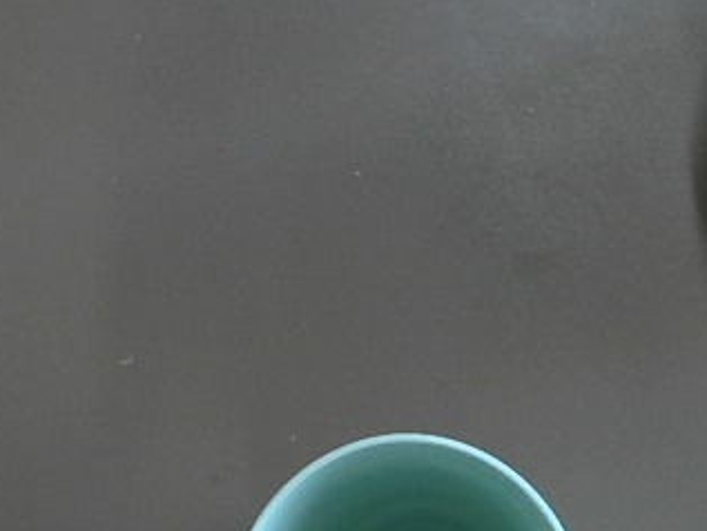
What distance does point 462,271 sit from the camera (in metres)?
0.317

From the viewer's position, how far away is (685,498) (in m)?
0.293

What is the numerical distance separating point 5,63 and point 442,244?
6.19 inches

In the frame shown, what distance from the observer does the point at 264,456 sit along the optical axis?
310 millimetres

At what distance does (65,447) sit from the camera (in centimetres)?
31.6

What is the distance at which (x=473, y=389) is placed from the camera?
1.010 feet

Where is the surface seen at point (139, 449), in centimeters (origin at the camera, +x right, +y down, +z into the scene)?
(-6.4, 5.5, 31.4)

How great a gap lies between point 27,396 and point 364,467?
0.128 m

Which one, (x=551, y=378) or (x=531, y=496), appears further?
(x=551, y=378)

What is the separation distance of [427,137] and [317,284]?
5.9cm

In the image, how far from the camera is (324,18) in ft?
1.123

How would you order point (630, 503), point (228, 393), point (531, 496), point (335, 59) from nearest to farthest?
point (531, 496)
point (630, 503)
point (228, 393)
point (335, 59)

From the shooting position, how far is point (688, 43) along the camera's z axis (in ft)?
1.073

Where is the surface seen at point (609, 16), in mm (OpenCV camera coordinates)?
(84, -81, 332)

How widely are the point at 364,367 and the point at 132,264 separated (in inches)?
3.15

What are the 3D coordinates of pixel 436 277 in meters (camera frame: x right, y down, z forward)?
(0.026, 0.004, 0.317)

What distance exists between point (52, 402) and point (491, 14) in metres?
0.185

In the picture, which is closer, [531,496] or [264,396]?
[531,496]

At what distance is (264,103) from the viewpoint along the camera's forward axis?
0.337m

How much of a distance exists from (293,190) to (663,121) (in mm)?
120

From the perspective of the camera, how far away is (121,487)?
1.023ft

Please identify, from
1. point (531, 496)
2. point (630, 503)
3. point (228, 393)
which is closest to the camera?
point (531, 496)

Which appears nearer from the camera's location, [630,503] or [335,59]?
[630,503]
